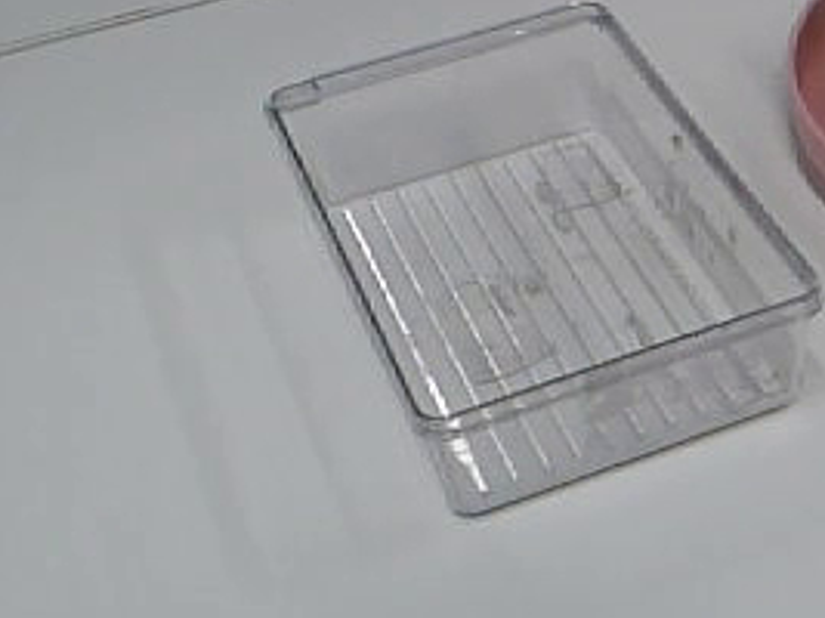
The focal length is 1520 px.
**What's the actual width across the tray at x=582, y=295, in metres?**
Roughly 0.137 metres

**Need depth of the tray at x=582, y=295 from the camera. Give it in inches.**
Roughly 21.5 inches

